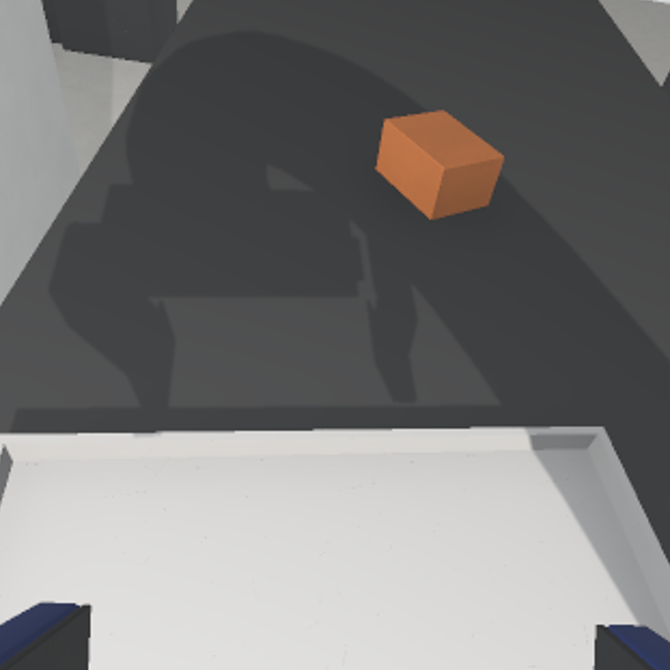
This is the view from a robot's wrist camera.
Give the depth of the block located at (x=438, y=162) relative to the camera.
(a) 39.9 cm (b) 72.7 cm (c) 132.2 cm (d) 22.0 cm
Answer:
(a)
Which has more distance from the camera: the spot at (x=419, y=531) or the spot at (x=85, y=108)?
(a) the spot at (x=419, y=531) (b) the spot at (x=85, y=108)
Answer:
(b)
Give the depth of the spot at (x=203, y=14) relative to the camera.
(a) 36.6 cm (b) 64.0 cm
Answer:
(b)
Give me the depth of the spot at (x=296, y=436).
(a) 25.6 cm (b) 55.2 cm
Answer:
(a)
